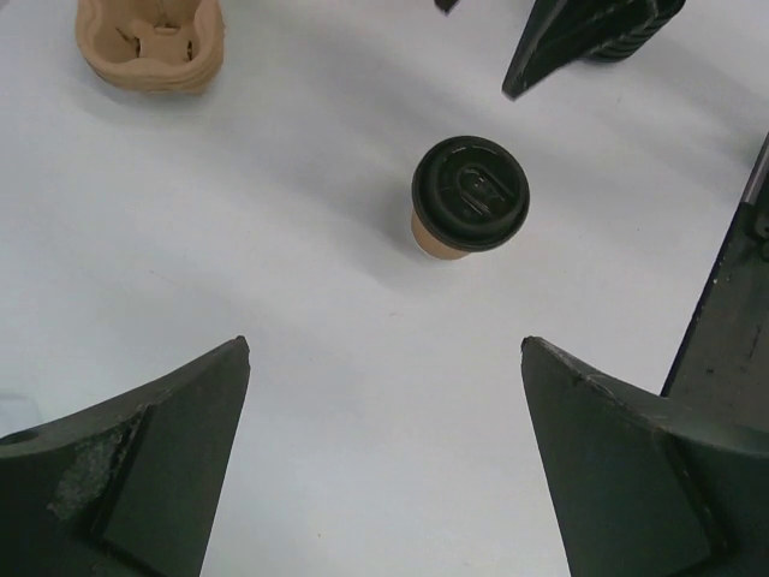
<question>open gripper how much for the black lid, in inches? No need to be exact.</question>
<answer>3 inches.</answer>
